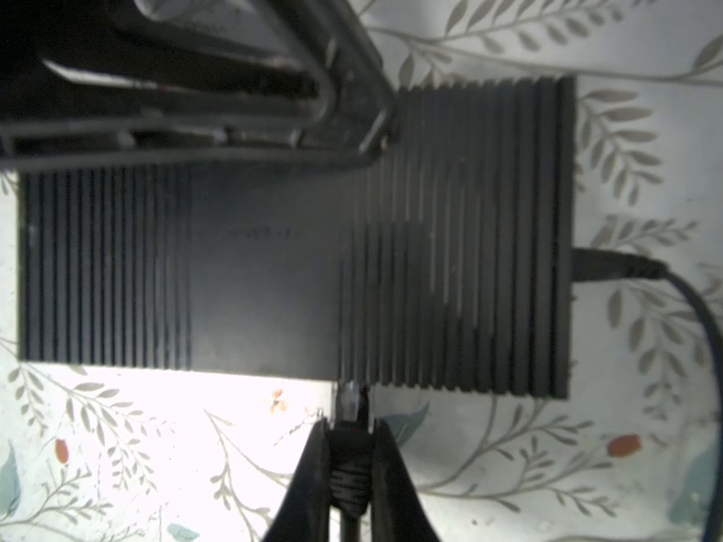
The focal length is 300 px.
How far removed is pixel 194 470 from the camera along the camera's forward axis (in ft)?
0.373

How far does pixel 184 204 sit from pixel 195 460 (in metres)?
0.092

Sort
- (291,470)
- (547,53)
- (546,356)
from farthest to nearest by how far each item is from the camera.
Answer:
1. (291,470)
2. (547,53)
3. (546,356)

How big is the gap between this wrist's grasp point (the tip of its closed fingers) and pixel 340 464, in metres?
0.013

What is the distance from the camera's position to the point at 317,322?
7.5cm

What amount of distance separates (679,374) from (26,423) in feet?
0.765

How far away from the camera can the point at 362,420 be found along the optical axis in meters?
0.082

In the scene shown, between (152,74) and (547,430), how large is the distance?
0.145m

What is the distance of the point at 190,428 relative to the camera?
0.112m

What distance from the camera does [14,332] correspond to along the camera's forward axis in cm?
11.7

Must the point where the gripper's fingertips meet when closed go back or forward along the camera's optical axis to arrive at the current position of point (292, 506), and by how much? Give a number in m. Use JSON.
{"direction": "back", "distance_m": 0.032}

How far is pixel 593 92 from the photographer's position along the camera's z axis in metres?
0.089

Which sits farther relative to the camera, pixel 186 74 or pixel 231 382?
pixel 231 382

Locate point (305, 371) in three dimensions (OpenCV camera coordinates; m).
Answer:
(-0.014, 0.024, 0.076)

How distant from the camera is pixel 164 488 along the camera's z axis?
11.6 cm

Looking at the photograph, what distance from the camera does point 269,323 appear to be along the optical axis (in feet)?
0.251

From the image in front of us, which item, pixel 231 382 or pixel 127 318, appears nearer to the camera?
pixel 127 318

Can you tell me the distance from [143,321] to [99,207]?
32 mm

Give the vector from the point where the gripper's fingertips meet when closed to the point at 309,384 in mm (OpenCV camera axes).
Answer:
(-14, -12, 10)

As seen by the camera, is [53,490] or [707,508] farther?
[53,490]

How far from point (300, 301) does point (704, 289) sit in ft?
0.377

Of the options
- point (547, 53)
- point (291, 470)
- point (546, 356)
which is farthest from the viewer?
point (291, 470)

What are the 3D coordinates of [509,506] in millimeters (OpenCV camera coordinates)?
(48, 72, 103)

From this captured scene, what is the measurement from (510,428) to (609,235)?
0.208 ft

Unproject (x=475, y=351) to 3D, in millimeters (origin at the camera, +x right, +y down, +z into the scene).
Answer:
(26, 17, 71)

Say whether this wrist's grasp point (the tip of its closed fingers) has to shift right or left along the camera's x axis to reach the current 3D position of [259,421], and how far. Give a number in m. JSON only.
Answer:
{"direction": "left", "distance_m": 0.033}

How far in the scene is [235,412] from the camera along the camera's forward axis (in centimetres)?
11.0
